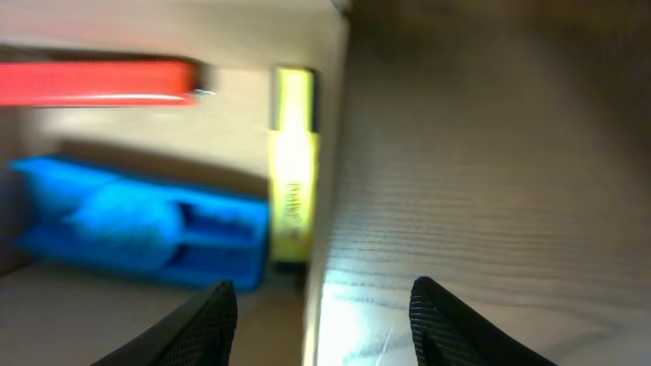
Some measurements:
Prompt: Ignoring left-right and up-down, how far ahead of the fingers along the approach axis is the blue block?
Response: About 8.1cm

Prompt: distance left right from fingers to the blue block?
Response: Left: 10.9cm

